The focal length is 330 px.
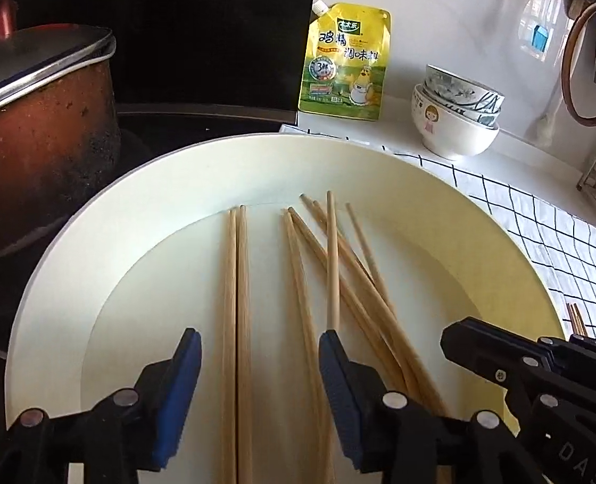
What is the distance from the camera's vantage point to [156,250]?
0.662 ft

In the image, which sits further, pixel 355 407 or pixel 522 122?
pixel 522 122

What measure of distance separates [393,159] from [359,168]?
27 millimetres

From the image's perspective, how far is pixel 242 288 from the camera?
7.53 inches

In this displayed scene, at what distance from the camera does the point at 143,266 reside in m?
0.19

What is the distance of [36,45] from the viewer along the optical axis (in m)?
0.11

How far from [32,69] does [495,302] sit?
0.997ft

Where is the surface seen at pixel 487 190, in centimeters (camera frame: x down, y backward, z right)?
(-6.7, -36.6, 24.6)

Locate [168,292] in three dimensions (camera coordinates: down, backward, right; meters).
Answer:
(0.030, -0.182, -0.077)

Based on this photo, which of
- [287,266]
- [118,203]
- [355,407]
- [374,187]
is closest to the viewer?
[355,407]

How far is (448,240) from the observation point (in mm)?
228

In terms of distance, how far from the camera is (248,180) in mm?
229

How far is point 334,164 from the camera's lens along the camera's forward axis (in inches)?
9.23

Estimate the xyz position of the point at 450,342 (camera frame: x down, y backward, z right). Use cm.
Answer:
(4.6, -13.6, 7.3)

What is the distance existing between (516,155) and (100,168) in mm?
657

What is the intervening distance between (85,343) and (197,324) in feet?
0.22

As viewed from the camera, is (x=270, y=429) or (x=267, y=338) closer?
(x=270, y=429)

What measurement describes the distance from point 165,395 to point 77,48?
16.5cm

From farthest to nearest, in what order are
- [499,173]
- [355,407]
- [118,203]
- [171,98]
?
1. [499,173]
2. [171,98]
3. [118,203]
4. [355,407]

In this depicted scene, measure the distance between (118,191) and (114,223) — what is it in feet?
0.06

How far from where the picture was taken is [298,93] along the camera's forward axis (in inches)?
15.62

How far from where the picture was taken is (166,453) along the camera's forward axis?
6.2cm

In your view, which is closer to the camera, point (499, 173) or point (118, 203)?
point (118, 203)
